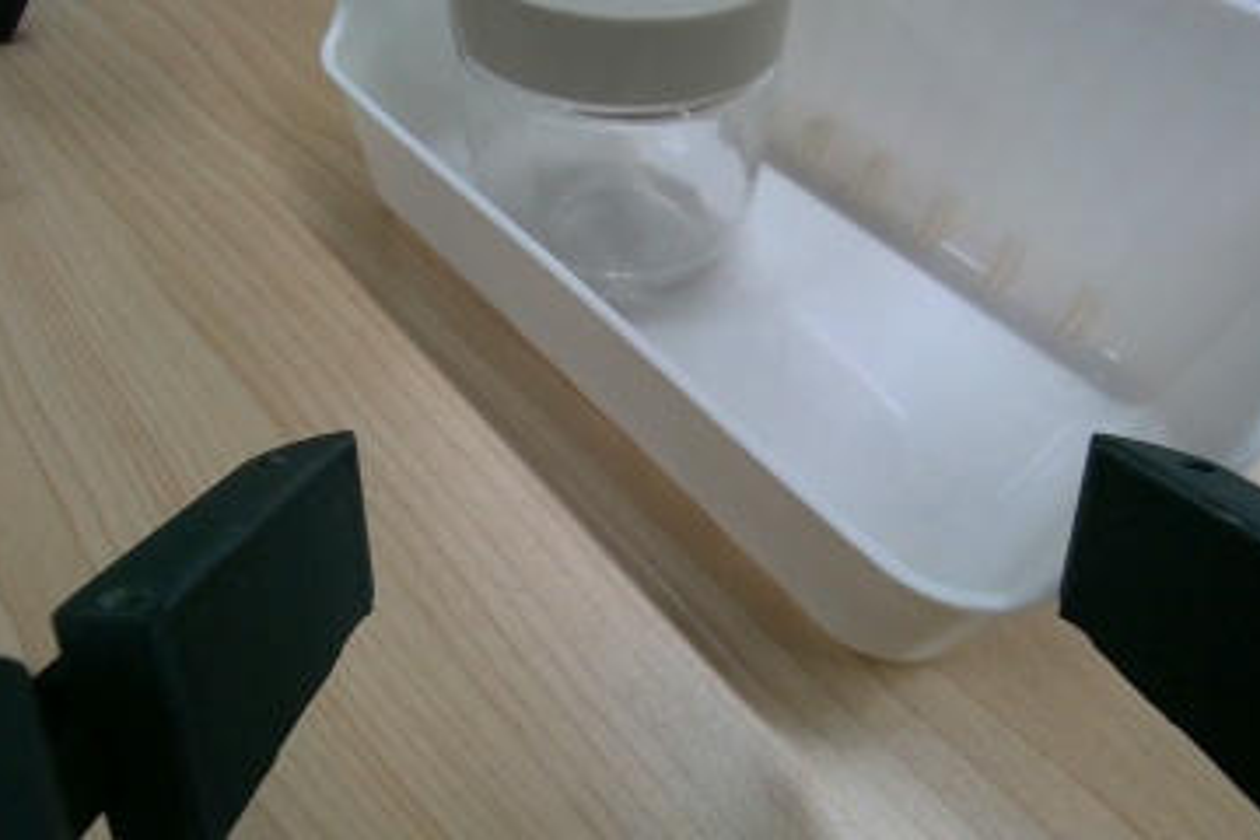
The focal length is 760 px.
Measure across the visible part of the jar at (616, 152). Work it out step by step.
Physical size ≈ 7.2 cm
Edge pixels: (470, 152), (761, 152)
Size in the image = 761 - 470 = 291 px
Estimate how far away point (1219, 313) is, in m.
0.191
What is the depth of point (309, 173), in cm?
25.2
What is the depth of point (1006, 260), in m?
0.226
